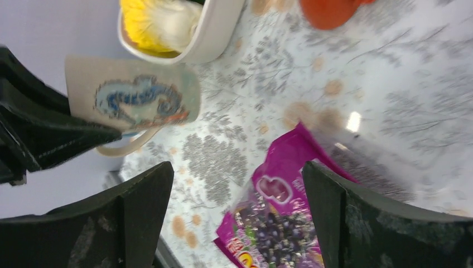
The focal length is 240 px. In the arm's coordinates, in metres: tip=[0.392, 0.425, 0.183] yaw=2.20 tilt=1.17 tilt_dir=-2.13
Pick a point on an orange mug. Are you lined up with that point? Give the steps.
Orange mug: at (327, 13)
Where the gripper would land, going straight down: (336, 168)
Error right in the picture ≈ 0.016 m, after correcting for the viewing angle (in raw pixels, the point is left of the landing spot)
Error up in the picture ≈ 0.163 m
Picture right, in the arm's axes = (cos(yaw), sin(yaw)) = (cos(2.20), sin(2.20)) = (-0.589, 0.808)
Picture up, in the arm's axes = (-sin(yaw), cos(yaw)) = (-0.808, -0.589)
Move = error right × picture right + error up × picture up = 0.016 × (-0.589, 0.808) + 0.163 × (-0.808, -0.589) = (-0.141, -0.083) m
New position = tip + move = (0.392, 0.425) + (-0.141, -0.083) = (0.251, 0.342) m
Distance to move = √((-0.141)² + (-0.083)²) = 0.164 m
Lined up (within 0.02 m)? 0.164 ≥ 0.02, so no
